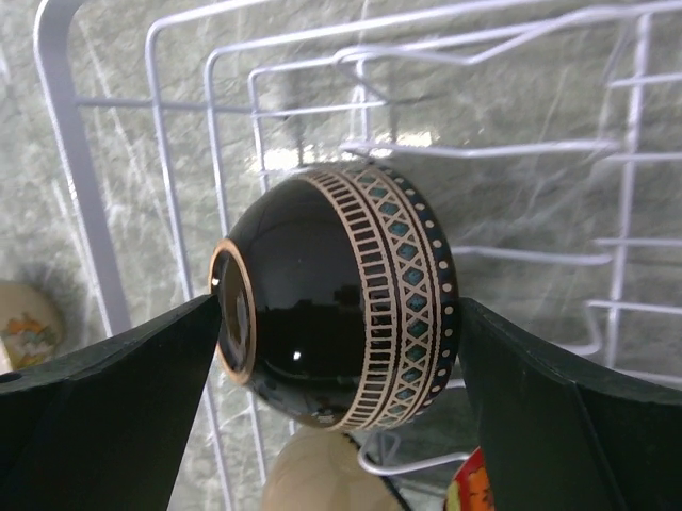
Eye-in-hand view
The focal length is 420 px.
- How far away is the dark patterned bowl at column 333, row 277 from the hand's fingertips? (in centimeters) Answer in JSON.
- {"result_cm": 2.7}
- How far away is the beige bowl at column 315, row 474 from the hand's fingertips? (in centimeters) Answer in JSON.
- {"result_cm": 8.3}
